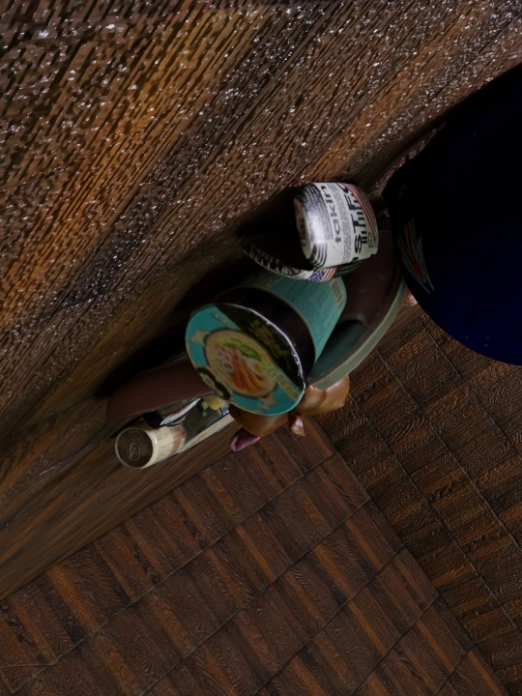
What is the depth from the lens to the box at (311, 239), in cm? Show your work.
Edge pixels: (243, 241), (378, 241)
Actual size across the line of sight ~ 10.5 cm
Size in pixels = 378 - 243 = 135 px
Focal length ~ 890 px
Depth = focal length * actual size / size in pixels = 890 * 10.5 / 135 = 69.2 cm
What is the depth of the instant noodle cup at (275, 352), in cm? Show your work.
Edge pixels: (185, 329), (333, 329)
Actual size across the line of sight ~ 12.5 cm
Size in pixels = 333 - 185 = 148 px
Depth = focal length * actual size / size in pixels = 890 * 12.5 / 148 = 75.2 cm
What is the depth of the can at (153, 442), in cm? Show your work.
Edge pixels: (118, 458), (182, 428)
Actual size across the line of sight ~ 9.5 cm
Size in pixels = sqrt((182 - 118)**2 + (458 - 428)**2) = 71 px
Depth = focal length * actual size / size in pixels = 890 * 9.5 / 71 = 119.1 cm
